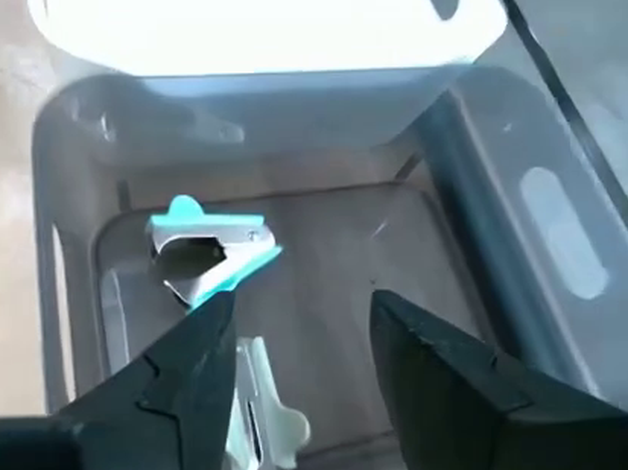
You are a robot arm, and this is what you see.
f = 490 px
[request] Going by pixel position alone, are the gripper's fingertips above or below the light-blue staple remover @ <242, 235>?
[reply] The gripper's fingertips appear below the light-blue staple remover @ <242, 235> in the picture.
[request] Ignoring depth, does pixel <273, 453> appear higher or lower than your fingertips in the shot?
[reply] Pixel <273, 453> is lower in the shot.
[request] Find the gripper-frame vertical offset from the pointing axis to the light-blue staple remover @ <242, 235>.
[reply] The up/down move of the end effector in its own frame that lines it up with the light-blue staple remover @ <242, 235> is 2.2 centimetres down.
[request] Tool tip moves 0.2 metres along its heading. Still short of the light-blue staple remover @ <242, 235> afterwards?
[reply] No
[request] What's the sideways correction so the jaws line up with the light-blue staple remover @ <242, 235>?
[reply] The left/right displacement of the light-blue staple remover @ <242, 235> relative to the tool tip is 2.0 centimetres to the left.
